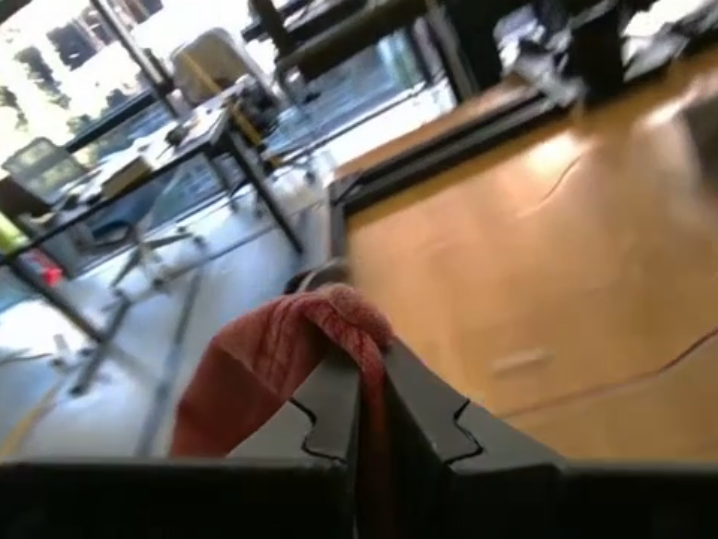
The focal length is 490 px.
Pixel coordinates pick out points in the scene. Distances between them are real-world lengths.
The distance from the spot at (262, 192) to the spot at (714, 123) is 197.7 cm.
Relative to the camera, the spot at (2, 256) sits at a depth of 183.1 cm.
From the spot at (36, 62) to the spot at (602, 50) it is 348.4 cm.
Measured from the camera, the closer of the spot at (714, 123) and the spot at (602, 50) is the spot at (714, 123).
The distance from the camera to the spot at (262, 192) minus the distance to the spot at (617, 321) comes out to 185.6 cm.
